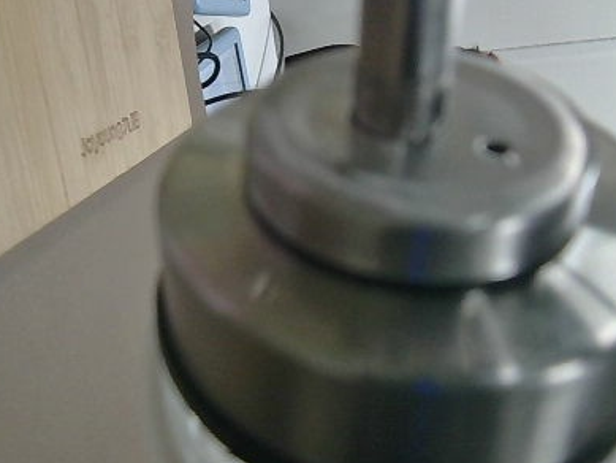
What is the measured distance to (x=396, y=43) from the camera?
170 mm

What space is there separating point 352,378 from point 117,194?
0.293 metres

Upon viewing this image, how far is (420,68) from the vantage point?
17.4cm

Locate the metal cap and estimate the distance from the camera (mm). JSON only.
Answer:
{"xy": [409, 268], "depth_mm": 167}

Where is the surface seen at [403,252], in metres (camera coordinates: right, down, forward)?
(0.021, 0.005, 0.166)

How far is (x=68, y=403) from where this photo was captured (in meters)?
0.364

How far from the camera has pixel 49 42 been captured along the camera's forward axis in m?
0.321

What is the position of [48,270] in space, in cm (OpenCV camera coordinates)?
(-12.3, 1.8, 34.6)

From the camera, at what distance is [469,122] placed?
0.638 ft

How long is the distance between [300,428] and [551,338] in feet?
0.199

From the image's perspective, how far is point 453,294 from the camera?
17.1cm

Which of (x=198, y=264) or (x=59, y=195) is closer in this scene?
(x=198, y=264)

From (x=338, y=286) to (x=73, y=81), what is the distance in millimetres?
223

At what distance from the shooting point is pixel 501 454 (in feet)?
0.566

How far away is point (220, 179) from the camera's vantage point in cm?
19.4

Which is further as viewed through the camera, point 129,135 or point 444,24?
point 129,135

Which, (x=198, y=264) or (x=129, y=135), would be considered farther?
(x=129, y=135)

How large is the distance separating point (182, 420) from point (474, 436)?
7.5 centimetres
